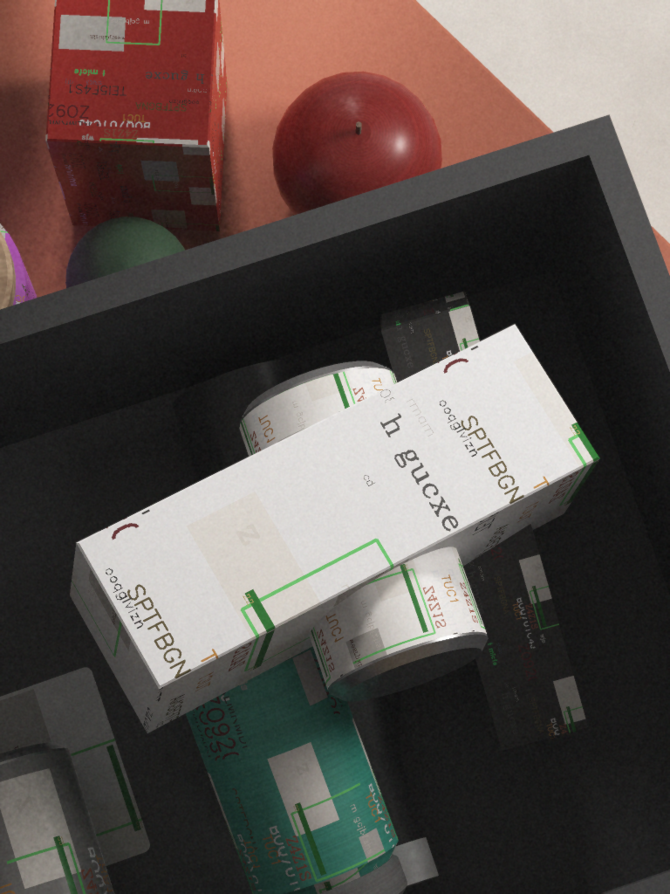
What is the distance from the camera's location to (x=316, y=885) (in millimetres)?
1025

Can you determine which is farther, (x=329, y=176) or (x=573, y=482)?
(x=329, y=176)

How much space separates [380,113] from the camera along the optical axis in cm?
112.4

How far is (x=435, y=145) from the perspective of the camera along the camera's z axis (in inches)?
44.90

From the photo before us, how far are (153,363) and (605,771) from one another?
0.268 m

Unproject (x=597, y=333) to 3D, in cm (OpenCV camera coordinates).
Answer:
(11.4, -5.0, 111.8)

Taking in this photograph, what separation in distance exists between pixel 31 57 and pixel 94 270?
5.31 inches

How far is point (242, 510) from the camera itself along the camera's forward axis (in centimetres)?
97.6

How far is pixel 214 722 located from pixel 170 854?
0.384ft

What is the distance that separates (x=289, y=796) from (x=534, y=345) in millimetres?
261

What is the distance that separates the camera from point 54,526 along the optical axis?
3.781ft

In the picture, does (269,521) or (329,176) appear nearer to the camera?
(269,521)

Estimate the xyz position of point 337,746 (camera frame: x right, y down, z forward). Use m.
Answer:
(0.001, 0.121, 1.033)

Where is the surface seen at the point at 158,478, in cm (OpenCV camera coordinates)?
(-8.0, 1.4, 115.7)

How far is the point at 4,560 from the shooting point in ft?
3.770

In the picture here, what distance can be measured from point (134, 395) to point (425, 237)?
0.170m

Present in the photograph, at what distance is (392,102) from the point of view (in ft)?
3.704

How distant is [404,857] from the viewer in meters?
1.079

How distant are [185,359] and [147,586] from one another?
0.180 meters

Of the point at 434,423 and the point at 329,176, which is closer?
the point at 434,423

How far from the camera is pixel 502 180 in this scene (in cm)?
101.3
